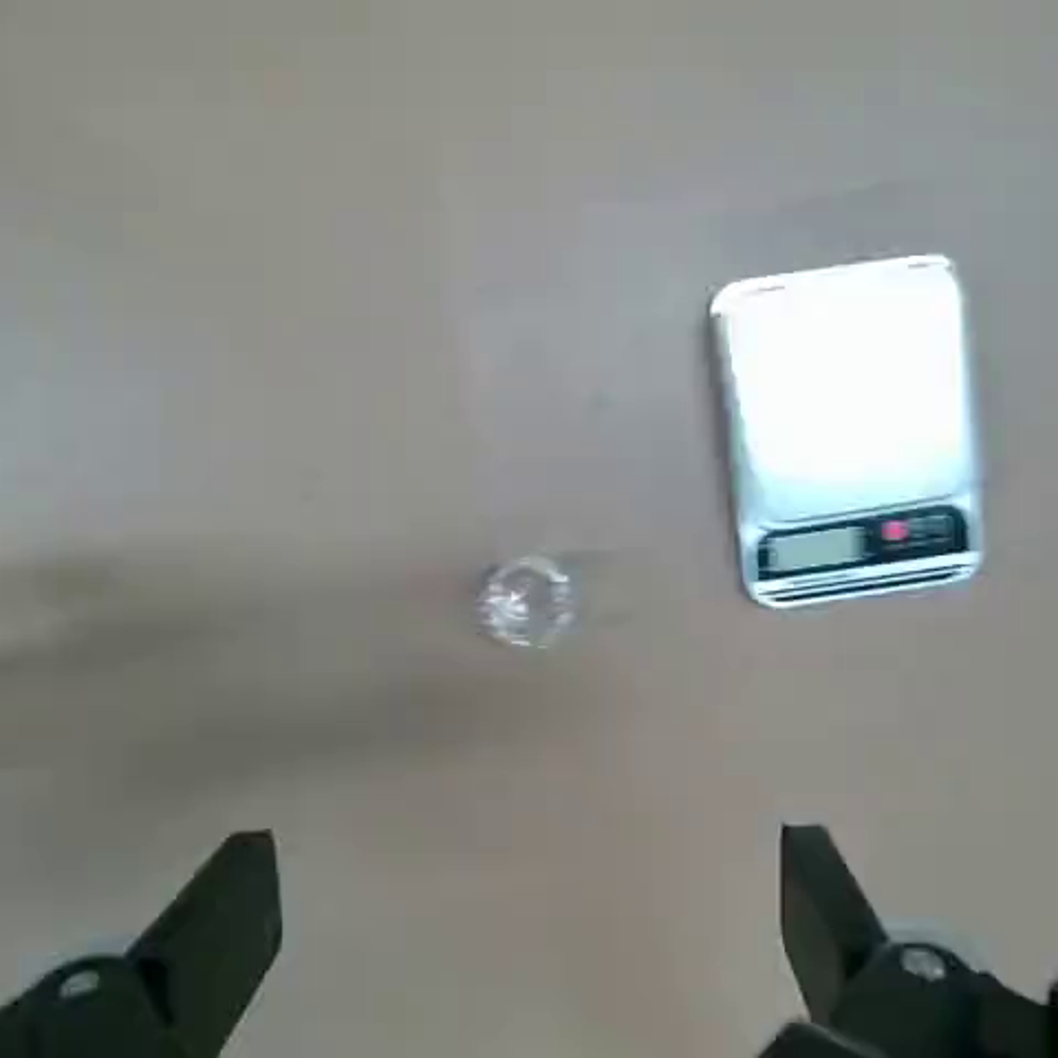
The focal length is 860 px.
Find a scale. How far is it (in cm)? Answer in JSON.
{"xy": [843, 362], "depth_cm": 51.0}
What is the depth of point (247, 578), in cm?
55.2
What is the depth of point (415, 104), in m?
0.515
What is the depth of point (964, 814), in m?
0.579
